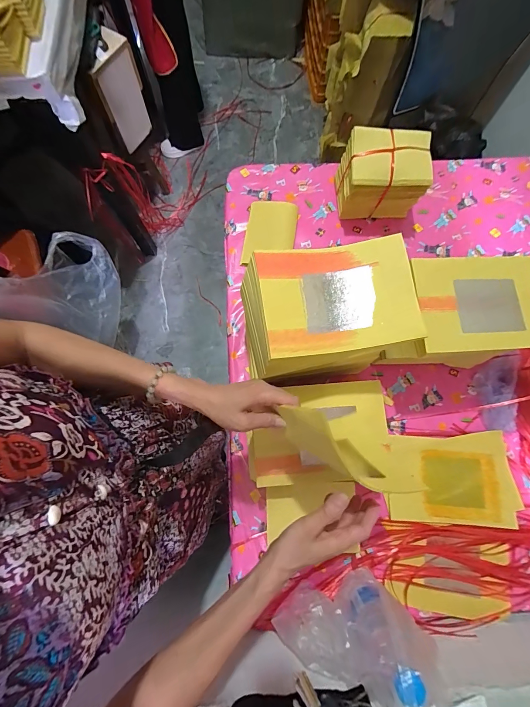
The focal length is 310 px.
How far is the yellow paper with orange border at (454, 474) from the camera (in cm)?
61.3
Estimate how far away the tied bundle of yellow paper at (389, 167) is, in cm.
68.3
